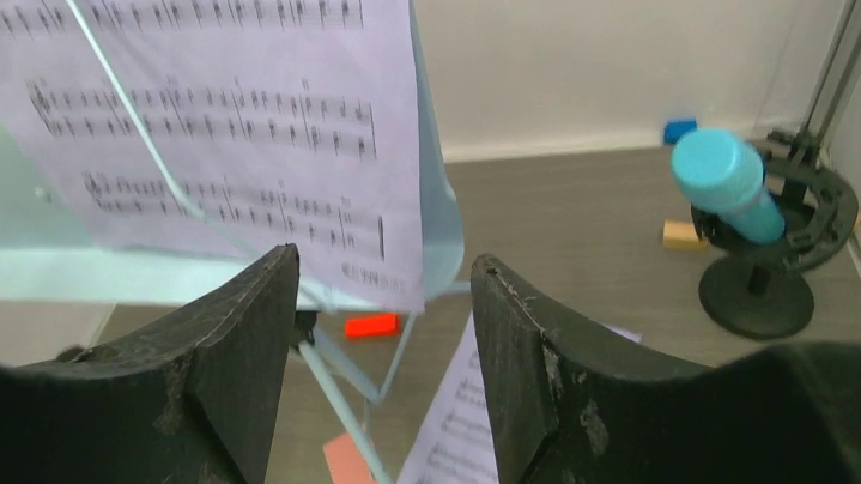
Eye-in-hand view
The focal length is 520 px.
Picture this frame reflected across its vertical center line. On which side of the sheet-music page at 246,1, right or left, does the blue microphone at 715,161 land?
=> left
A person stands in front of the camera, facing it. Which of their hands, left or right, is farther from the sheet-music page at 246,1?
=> left
